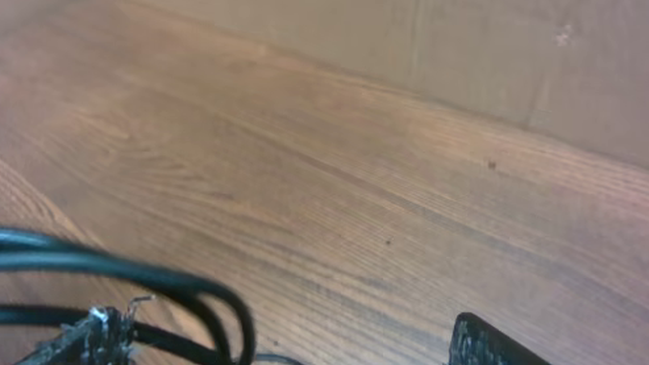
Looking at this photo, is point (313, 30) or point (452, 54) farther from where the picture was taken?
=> Point (313, 30).
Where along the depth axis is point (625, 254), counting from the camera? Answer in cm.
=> 37.8 cm.
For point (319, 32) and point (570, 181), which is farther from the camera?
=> Point (319, 32).
